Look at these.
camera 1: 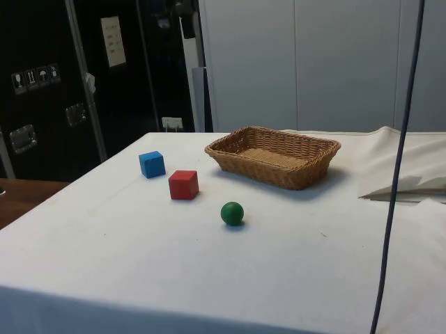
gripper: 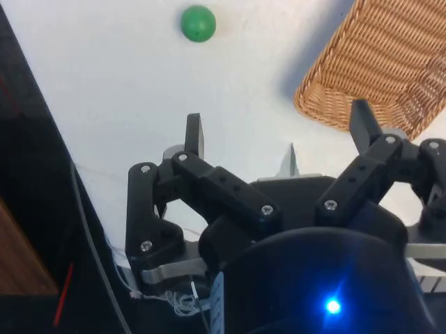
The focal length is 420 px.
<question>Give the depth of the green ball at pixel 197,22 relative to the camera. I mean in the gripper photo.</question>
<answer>51.4 centimetres</answer>
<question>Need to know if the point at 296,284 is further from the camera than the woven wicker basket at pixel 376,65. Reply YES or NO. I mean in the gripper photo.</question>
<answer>NO</answer>
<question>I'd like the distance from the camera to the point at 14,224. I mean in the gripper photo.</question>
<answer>96.5 centimetres</answer>
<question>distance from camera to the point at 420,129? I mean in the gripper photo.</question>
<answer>58.8 centimetres</answer>
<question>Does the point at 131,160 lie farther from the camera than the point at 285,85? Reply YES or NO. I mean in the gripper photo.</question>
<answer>YES</answer>
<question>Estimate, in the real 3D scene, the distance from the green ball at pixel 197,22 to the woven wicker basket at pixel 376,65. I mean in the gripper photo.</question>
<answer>24.8 centimetres</answer>
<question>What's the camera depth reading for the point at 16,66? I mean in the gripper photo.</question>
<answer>136.9 centimetres</answer>
